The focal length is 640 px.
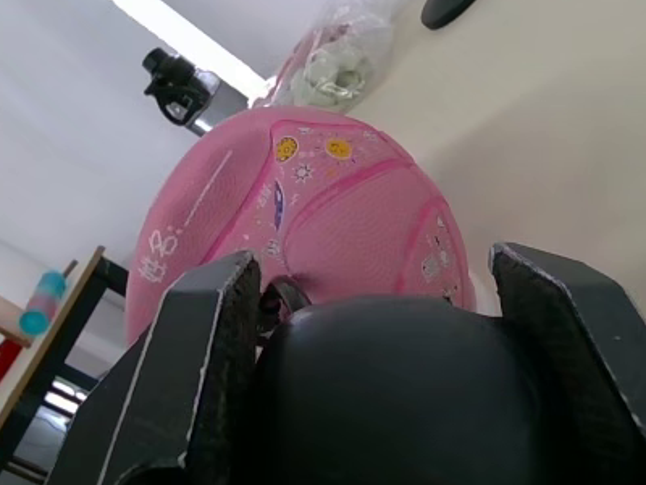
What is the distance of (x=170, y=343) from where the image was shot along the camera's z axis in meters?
0.07

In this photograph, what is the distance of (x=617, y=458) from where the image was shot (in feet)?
0.20

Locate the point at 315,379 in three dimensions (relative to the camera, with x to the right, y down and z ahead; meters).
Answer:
(-0.001, 0.015, 0.072)

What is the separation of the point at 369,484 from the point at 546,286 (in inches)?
1.26

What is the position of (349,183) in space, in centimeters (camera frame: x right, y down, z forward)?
(1.0, -2.2, 23.4)

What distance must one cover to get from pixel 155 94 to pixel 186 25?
18.3 centimetres

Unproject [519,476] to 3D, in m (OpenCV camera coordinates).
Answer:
(0.019, 0.023, 0.063)

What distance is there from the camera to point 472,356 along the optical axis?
7.3 cm

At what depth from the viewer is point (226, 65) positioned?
96.5 centimetres

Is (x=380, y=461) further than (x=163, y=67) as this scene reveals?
No

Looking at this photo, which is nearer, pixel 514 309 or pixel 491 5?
pixel 514 309

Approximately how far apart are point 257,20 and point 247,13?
0.052 ft

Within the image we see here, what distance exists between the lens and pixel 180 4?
2.960ft

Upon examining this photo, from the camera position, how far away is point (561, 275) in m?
0.08

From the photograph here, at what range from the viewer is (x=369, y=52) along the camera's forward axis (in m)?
0.62

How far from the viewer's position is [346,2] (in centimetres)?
65.5

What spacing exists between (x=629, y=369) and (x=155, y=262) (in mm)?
236

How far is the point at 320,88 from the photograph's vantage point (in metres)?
0.66

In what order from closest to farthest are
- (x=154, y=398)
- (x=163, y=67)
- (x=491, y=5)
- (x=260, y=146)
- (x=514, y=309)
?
(x=154, y=398) → (x=514, y=309) → (x=260, y=146) → (x=491, y=5) → (x=163, y=67)

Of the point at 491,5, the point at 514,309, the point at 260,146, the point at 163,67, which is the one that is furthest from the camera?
the point at 163,67

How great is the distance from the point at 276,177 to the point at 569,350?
17.8 centimetres

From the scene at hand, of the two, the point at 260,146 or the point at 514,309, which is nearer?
the point at 514,309
